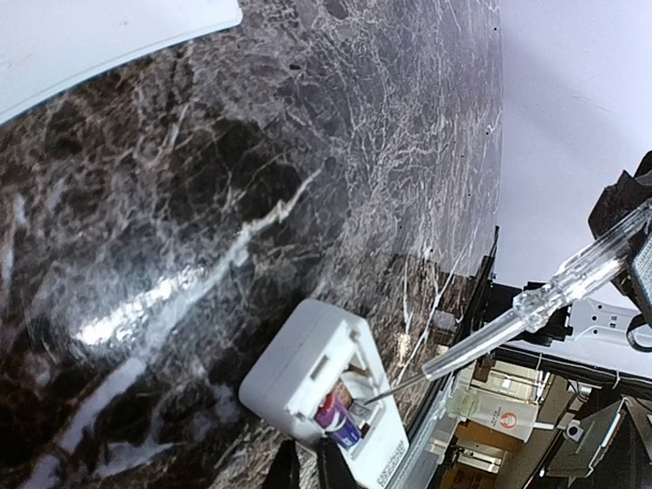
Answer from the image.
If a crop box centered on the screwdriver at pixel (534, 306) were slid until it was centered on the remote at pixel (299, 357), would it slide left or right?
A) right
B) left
B
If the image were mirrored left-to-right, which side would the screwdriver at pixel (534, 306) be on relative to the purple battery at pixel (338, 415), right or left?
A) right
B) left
B
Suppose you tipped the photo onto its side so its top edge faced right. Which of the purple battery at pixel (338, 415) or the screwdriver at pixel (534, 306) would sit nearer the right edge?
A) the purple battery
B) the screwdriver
B
